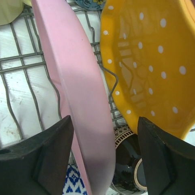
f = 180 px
1. Please identify which of the pink plate near (80, 81) and the orange dotted plate near (152, 68) is closest to the gripper fingertips.
pink plate
